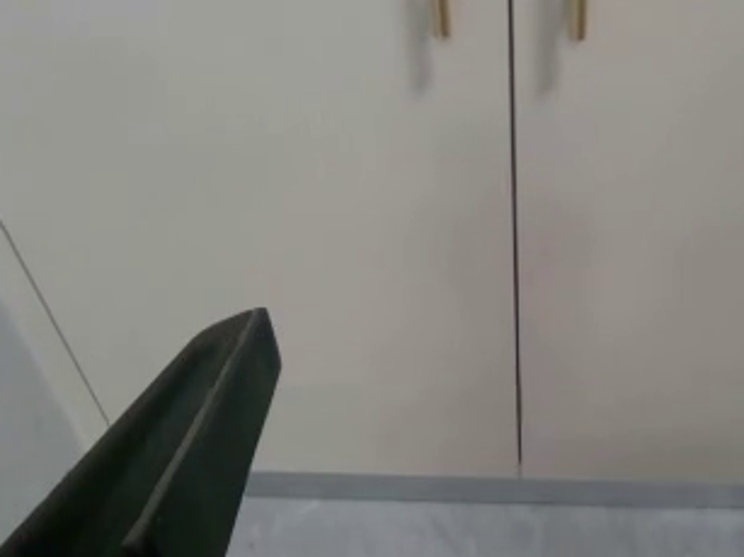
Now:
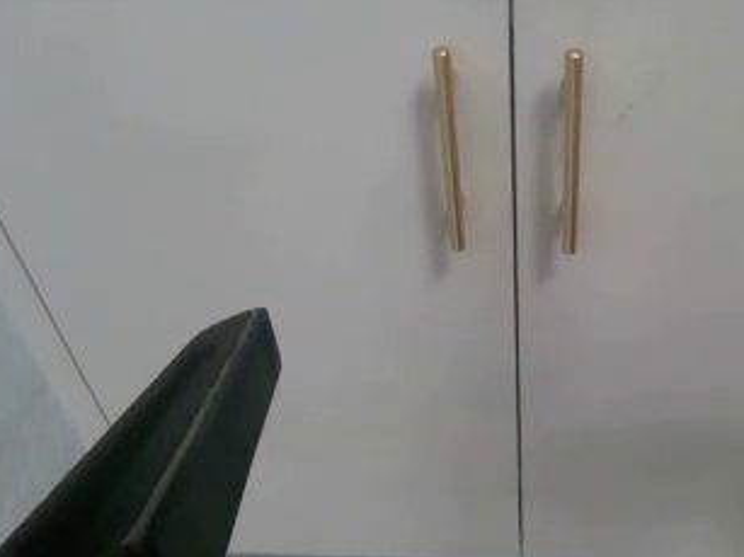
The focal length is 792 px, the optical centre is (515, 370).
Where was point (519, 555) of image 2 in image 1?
[517, 472]
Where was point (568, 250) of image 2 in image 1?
[576, 38]
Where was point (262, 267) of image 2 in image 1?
[211, 76]
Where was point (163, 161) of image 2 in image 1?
out of view
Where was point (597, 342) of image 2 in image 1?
[609, 180]
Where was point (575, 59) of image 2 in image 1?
out of view
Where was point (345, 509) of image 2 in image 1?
[318, 409]
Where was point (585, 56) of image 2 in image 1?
out of view
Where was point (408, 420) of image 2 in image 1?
[388, 288]
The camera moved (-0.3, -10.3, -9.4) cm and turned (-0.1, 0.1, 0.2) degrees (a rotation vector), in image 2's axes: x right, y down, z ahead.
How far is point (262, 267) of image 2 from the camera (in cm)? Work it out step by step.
Match in image 1: (211, 76)
Lens distortion: small
Without the rotation = (211, 76) rotated by (0.1, -0.1, -0.2) degrees = (208, 75)
Parallax in y = 75 − 267 = -192 px
Pixels from centre = 75 − 370 = -295 px
Depth = (focal length × move down − pixels from centre × move ahead) ÷ parallax = (792 × (-10.3) − (-295) × (-9.4)) ÷ (-192) = (-8157.6 − 2773) ÷ (-192) = -10930.6 ÷ (-192) = 56.9 cm
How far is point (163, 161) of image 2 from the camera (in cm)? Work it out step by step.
Match in image 1: out of view, so can't triangulate
Depth ≈ 50.6 cm
